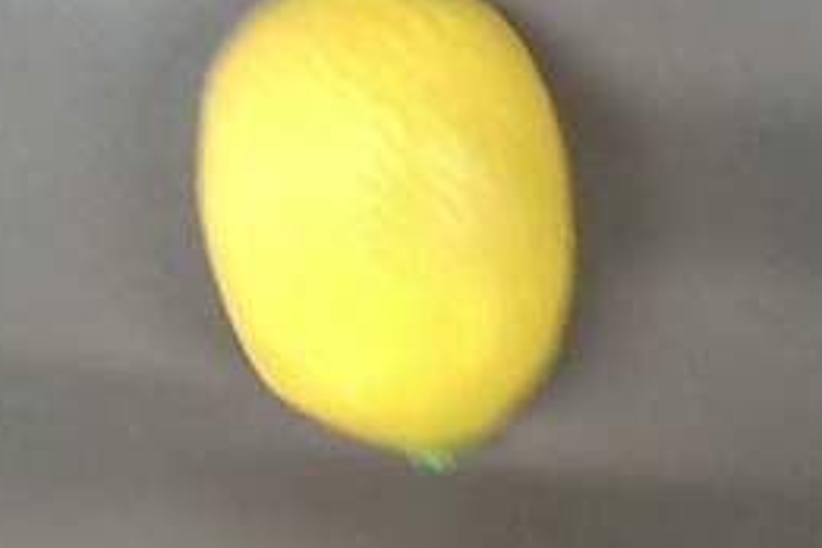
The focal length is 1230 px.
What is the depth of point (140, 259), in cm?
25.1
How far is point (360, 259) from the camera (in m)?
0.187
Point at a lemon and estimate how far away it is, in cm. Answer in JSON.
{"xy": [382, 159], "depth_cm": 18.4}
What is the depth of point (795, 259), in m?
0.243
